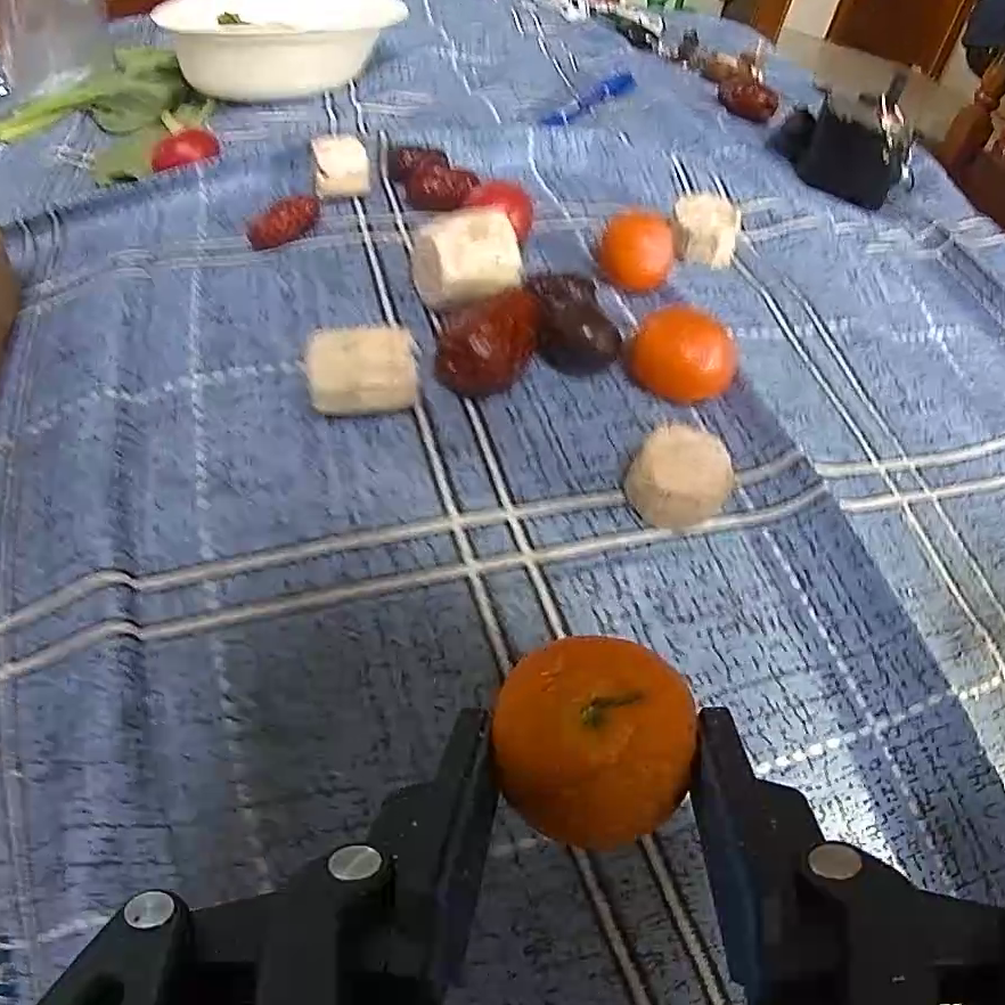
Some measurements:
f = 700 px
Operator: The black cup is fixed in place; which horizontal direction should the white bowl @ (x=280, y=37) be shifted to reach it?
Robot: right
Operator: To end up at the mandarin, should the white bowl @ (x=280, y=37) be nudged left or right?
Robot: right
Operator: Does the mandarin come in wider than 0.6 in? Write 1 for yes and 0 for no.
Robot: 1
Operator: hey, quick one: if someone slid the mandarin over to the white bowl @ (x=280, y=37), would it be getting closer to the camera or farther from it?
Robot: farther
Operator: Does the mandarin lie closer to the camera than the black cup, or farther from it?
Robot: closer
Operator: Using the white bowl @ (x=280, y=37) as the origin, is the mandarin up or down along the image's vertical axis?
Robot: down
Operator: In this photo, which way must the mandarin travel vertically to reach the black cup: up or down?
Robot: up
